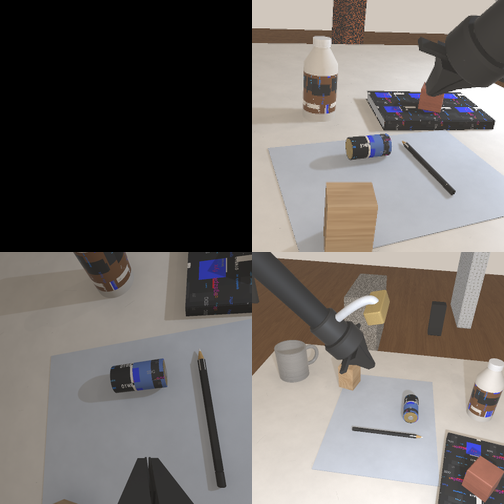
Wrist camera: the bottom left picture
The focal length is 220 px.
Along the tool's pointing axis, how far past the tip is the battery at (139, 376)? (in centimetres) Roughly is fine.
The battery at (139, 376) is 13 cm ahead.

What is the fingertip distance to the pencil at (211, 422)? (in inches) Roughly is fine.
Distance is 5 in.

